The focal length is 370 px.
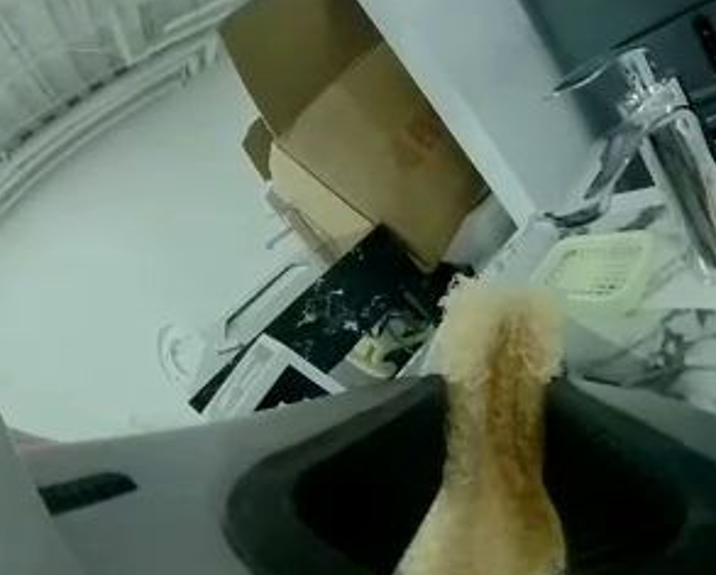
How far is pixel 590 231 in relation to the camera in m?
0.31

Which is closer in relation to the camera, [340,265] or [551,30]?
[551,30]

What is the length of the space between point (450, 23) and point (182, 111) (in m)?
3.12

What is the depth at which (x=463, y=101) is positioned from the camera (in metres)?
0.63

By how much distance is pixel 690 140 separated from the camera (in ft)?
0.46

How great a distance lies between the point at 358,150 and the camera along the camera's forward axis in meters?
0.81

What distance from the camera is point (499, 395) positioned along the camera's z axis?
105 millimetres

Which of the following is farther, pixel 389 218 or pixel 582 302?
pixel 389 218

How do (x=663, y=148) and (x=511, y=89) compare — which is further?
(x=511, y=89)

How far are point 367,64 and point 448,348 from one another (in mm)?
874

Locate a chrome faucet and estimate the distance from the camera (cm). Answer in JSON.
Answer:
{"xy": [678, 172], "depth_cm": 15.4}

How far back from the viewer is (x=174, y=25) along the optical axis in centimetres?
232.2

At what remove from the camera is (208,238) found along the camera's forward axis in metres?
3.13

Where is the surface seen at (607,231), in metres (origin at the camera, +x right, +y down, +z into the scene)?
(0.230, -0.046, 0.290)

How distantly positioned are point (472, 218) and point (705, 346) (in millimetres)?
731

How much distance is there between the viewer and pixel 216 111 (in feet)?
10.14

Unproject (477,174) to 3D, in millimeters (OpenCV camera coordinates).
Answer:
(293, -281, 868)

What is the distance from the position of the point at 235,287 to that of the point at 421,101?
2.67 meters
